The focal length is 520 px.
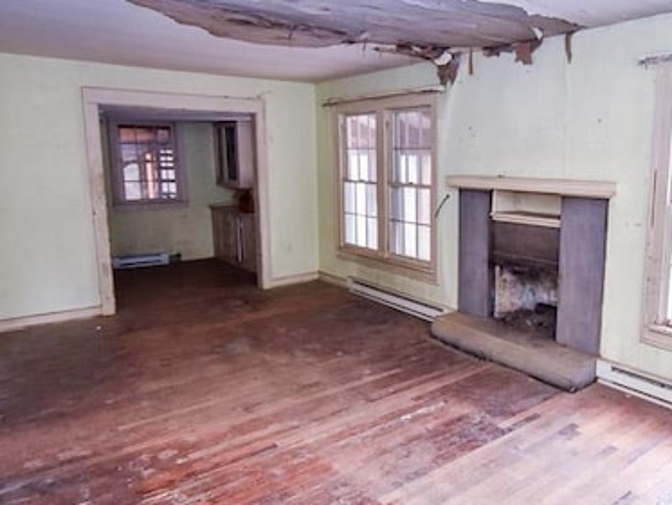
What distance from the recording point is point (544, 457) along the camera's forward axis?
8.56ft

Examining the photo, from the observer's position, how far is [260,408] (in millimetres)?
3397

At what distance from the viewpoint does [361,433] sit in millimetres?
3006

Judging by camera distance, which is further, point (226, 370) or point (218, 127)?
point (218, 127)

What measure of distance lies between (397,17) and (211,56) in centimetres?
210

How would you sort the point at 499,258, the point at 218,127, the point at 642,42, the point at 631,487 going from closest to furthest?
1. the point at 631,487
2. the point at 642,42
3. the point at 499,258
4. the point at 218,127

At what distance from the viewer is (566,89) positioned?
11.1 ft

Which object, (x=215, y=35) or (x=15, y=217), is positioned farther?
(x=15, y=217)

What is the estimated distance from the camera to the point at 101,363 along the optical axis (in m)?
4.30

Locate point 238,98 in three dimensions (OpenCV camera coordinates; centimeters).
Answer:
(-102, -169, 577)

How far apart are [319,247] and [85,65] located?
3073 millimetres

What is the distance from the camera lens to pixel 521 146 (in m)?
3.79

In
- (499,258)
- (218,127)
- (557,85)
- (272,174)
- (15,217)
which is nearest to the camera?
(557,85)

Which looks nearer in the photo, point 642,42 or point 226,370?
point 642,42

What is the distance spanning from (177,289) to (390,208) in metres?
2.75

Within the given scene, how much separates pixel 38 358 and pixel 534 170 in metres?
4.07

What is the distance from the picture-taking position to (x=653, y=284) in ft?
9.89

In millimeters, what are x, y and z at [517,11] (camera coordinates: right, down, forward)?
(1080, -1432, 2832)

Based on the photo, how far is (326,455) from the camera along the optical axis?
2.82m

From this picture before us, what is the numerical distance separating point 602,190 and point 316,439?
2343mm

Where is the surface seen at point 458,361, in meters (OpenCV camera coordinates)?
(0.95, 0.83, 3.89)

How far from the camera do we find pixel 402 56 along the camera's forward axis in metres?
4.38

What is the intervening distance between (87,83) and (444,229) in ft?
11.7
